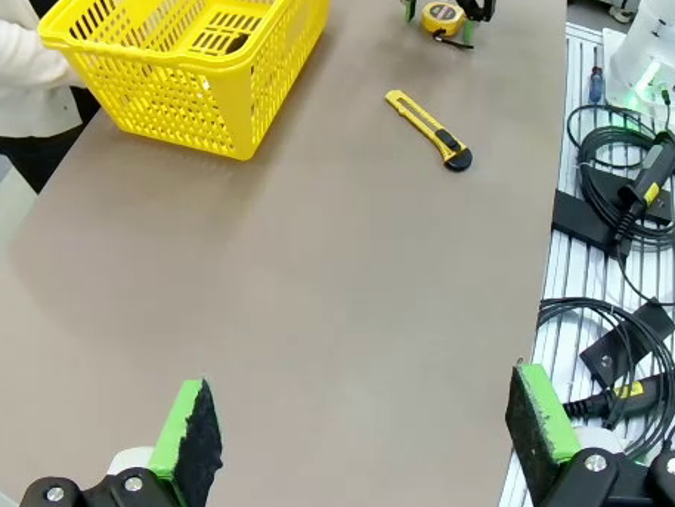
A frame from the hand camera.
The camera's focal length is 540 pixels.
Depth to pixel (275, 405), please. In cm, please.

48.1

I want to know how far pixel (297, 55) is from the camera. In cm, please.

62.2

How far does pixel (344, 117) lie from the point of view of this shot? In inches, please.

25.3

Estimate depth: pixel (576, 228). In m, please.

0.720

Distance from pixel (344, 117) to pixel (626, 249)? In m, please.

0.447

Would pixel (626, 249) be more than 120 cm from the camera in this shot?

No

